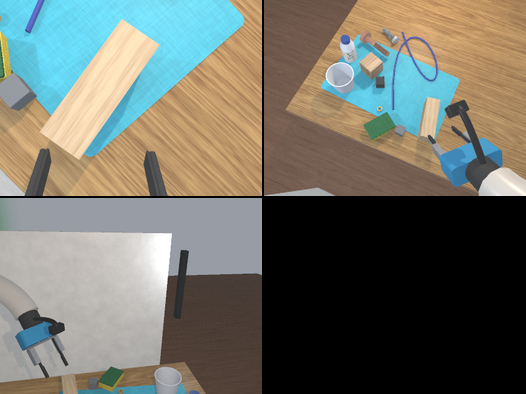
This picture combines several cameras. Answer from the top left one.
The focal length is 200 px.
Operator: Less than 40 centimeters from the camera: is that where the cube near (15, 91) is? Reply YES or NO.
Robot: YES
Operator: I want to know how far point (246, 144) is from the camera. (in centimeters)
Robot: I'd say 26.7 centimeters.
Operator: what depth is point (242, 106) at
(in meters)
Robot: Somewhere near 0.275 meters.
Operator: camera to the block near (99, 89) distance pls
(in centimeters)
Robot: I'd say 17.8 centimeters.
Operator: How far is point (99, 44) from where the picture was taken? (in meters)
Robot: Depth: 0.253 meters.
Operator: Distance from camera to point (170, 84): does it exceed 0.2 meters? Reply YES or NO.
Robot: YES
